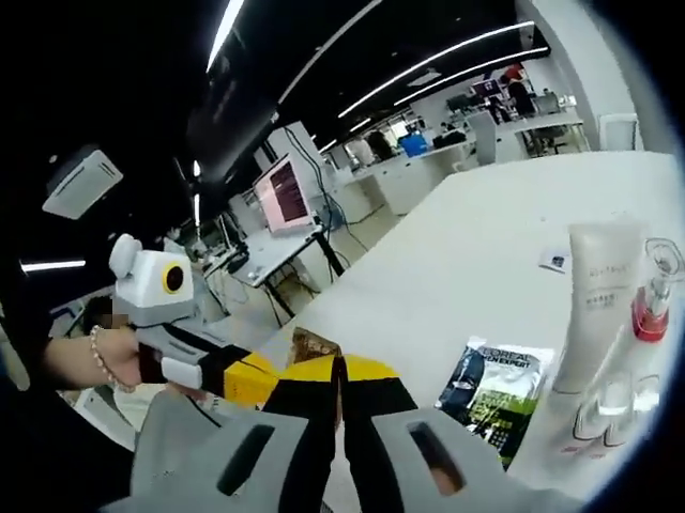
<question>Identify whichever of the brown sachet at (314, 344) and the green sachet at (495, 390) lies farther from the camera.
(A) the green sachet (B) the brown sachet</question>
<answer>(A)</answer>
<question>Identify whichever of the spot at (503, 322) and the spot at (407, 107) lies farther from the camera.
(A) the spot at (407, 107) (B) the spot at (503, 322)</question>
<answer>(A)</answer>
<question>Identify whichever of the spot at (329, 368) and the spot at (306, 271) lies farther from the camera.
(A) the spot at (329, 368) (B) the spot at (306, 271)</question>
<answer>(B)</answer>
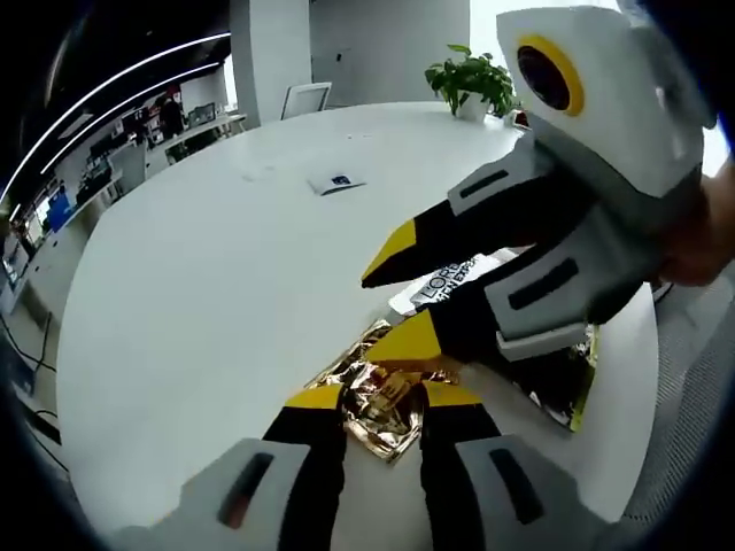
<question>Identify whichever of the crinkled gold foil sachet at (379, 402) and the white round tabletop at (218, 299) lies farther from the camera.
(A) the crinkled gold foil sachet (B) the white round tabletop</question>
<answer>(B)</answer>
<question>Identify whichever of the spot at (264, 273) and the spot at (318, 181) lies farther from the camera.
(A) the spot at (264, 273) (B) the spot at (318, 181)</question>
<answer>(B)</answer>
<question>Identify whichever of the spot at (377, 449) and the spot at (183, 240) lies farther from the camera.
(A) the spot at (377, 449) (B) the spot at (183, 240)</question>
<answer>(B)</answer>
